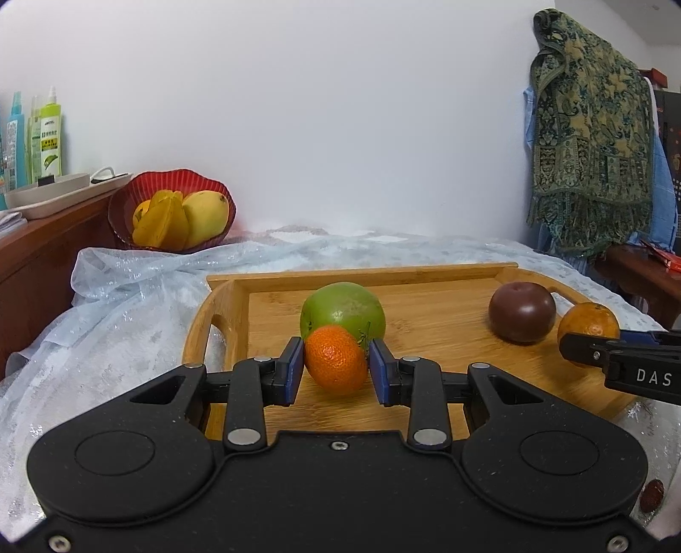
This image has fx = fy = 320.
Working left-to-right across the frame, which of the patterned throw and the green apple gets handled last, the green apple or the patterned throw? The patterned throw.
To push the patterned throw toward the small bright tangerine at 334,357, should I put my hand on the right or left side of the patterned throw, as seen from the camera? Right.
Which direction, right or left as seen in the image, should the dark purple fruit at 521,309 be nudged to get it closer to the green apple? Left.
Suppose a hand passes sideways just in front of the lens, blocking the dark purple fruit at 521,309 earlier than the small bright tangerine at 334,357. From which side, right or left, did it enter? Right.
